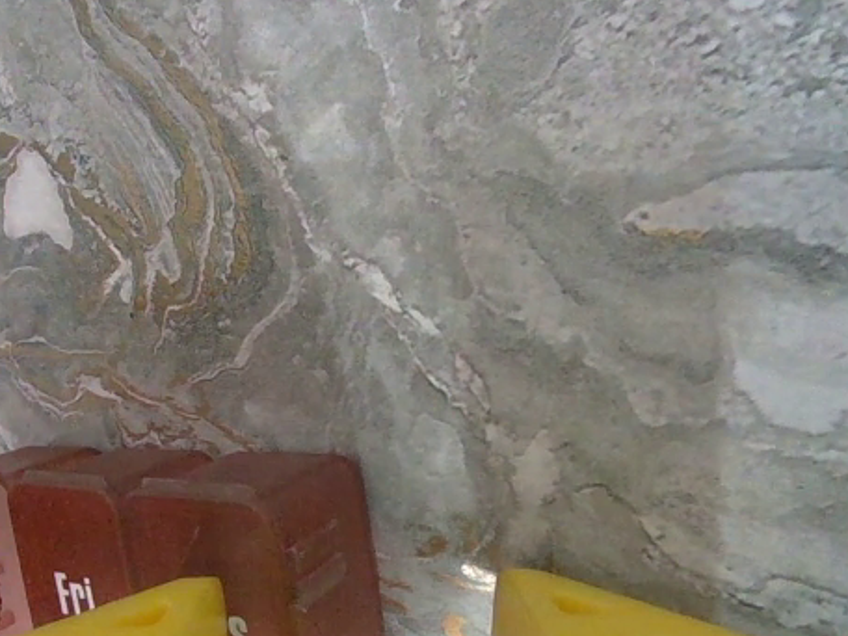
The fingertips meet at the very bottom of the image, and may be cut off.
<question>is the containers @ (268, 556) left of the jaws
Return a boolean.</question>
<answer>true</answer>
